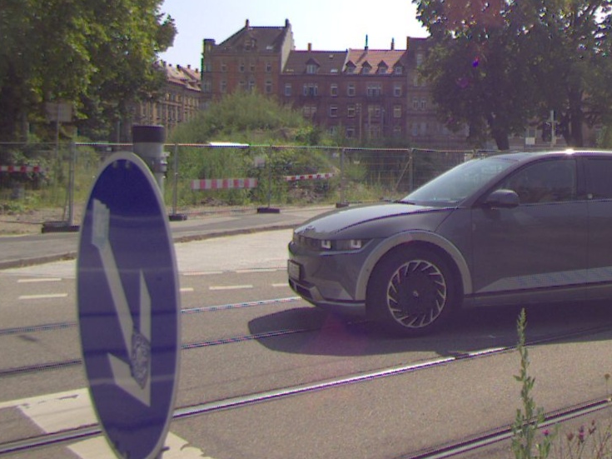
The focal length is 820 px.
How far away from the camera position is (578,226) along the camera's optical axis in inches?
285

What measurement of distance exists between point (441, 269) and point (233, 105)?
41.5m

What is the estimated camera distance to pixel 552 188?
274 inches

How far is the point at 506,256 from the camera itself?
706 centimetres

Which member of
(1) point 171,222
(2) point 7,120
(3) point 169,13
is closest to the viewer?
(1) point 171,222

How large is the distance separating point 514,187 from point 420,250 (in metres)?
1.07

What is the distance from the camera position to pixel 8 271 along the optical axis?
1137cm

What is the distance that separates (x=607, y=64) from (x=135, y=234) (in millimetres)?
39178

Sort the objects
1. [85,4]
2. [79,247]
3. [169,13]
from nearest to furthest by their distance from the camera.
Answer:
[79,247], [85,4], [169,13]

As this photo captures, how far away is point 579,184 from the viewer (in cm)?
778

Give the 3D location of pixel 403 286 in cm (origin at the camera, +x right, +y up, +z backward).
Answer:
(83, -46, -685)

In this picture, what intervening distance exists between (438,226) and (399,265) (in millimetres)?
462

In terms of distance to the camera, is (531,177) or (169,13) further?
(169,13)

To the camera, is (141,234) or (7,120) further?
(7,120)

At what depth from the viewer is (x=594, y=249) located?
7329 millimetres

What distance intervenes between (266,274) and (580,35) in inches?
1708

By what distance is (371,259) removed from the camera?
7111mm

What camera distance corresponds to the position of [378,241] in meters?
7.19

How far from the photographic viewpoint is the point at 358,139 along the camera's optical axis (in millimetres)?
47620

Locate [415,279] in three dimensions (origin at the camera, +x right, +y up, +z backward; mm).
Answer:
(934, -403, -6919)

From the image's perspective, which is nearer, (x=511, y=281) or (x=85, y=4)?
(x=511, y=281)

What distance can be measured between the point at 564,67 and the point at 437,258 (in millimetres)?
51079

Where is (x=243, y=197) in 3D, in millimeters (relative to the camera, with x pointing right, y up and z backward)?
(-2129, 1143, -30552)
